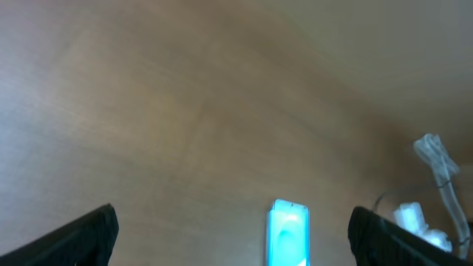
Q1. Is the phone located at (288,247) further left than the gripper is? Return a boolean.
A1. false

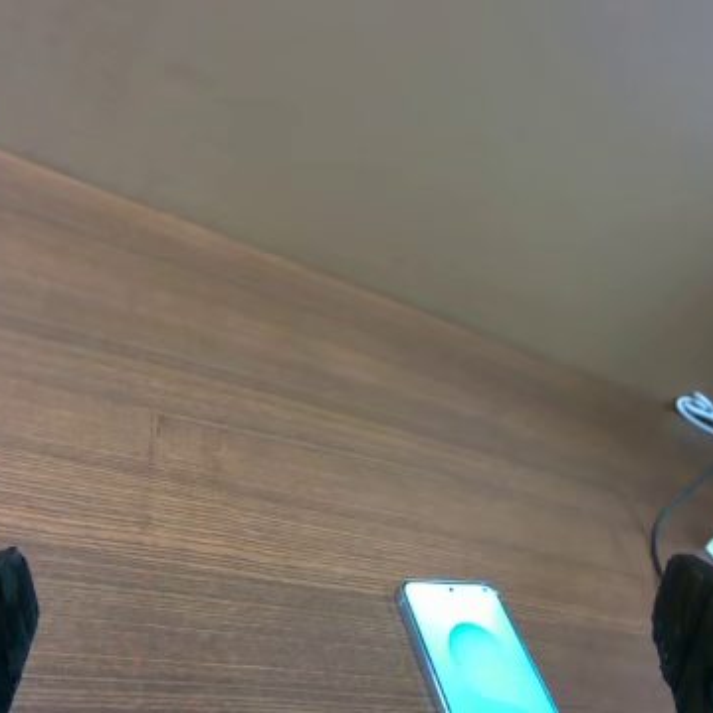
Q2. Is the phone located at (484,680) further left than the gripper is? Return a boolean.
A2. false

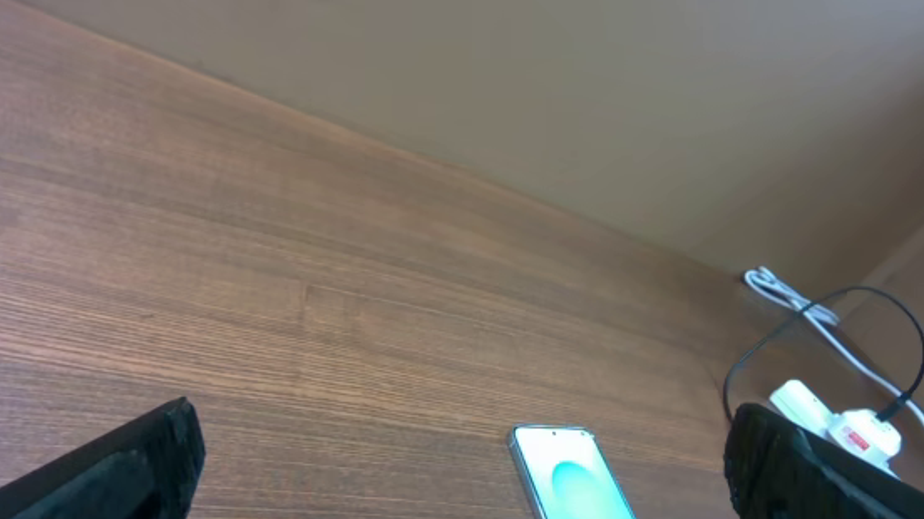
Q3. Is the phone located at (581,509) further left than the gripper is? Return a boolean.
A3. false

